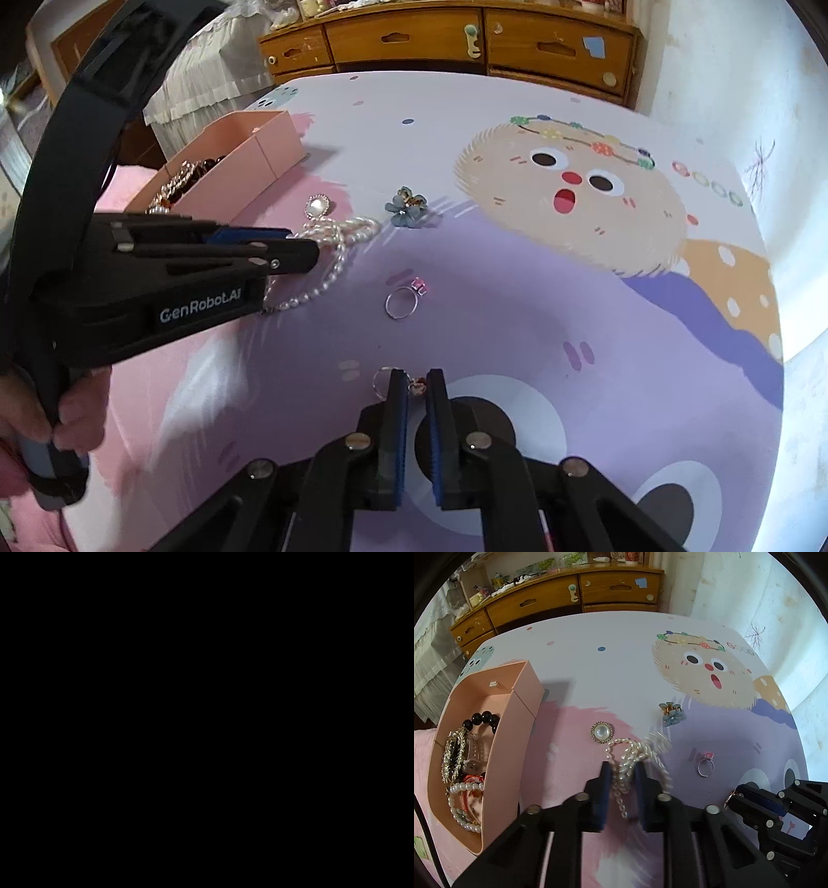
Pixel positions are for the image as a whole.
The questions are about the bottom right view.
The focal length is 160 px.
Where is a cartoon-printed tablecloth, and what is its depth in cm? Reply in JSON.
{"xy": [620, 660], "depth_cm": 18.7}
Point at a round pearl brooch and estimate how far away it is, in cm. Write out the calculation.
Pixel: (602, 732)
Edges: (591, 728), (613, 736)
Size in pixels = sqrt((613 - 591)**2 + (736 - 728)**2) = 23 px
Actual size ~ 2.2 cm
Depth = focal length * actual size / size in pixels = 160 * 2.2 / 23 = 15.3 cm
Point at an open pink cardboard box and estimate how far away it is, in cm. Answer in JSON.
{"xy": [517, 717], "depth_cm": 11.7}
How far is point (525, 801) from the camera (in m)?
0.113
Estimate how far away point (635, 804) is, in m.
0.116
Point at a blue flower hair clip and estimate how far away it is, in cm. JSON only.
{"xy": [671, 713], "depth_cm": 14.0}
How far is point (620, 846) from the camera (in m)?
0.100
